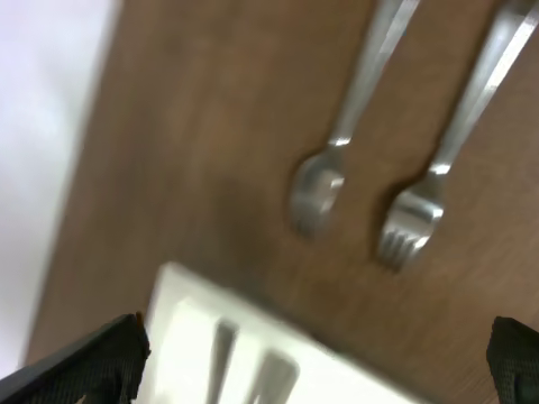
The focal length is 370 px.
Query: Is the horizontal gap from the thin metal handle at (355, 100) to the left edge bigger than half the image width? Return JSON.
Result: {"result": "yes"}
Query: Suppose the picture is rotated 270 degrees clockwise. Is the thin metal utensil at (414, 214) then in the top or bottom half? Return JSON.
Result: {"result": "top"}
